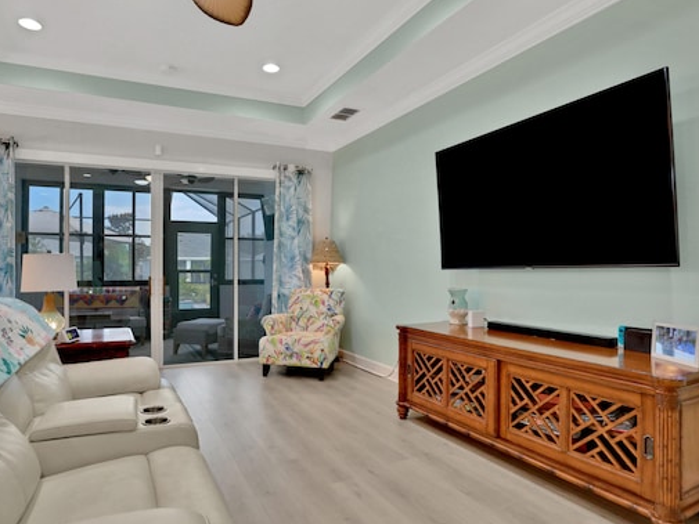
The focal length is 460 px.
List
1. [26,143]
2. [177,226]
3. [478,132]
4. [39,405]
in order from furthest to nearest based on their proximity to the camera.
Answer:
[177,226] → [26,143] → [478,132] → [39,405]

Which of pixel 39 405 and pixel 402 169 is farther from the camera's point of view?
pixel 402 169

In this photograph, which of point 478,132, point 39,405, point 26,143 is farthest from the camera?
point 26,143

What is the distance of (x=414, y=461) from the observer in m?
2.61

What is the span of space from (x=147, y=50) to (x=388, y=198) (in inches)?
97.1

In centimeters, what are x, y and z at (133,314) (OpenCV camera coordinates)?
(-233, 57, 479)

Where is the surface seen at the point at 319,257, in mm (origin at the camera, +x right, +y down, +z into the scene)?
(-354, -45, 5212)

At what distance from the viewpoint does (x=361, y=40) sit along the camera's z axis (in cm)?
353

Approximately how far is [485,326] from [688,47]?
1.88 meters

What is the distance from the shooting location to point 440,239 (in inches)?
143

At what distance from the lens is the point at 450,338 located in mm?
2921

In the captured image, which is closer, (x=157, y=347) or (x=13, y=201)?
(x=13, y=201)

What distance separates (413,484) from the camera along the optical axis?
7.66 feet

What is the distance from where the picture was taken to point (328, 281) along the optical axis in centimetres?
559

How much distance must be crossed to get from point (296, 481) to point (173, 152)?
148 inches

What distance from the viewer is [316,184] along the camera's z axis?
5.60 metres

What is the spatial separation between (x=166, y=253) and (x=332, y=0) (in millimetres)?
3126

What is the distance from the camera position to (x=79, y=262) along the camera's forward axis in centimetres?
454

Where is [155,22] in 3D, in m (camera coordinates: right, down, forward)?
(-1.38, -1.70, 3.20)

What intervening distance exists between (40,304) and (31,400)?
3.19 metres

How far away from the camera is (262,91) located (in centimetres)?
450

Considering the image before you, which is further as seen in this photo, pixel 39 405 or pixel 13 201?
pixel 13 201

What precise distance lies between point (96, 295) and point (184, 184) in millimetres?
1497
